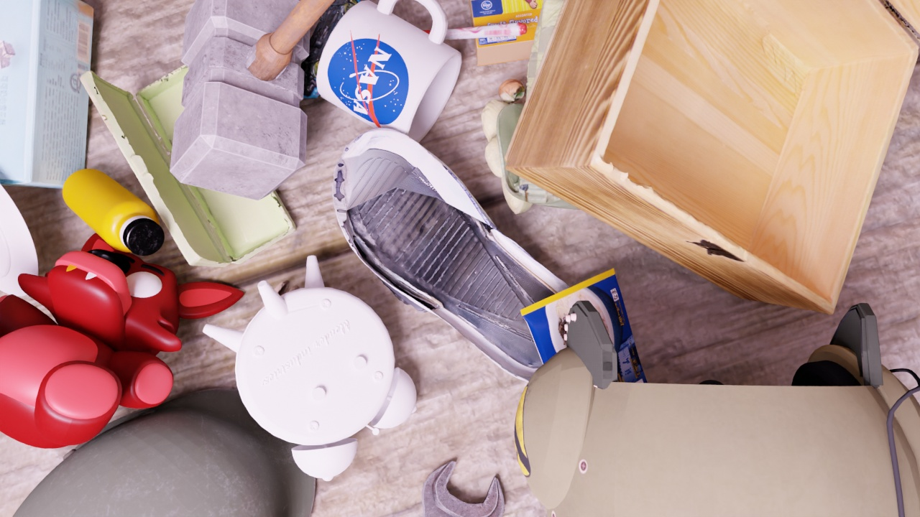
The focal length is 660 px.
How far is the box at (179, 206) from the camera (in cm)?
57.4
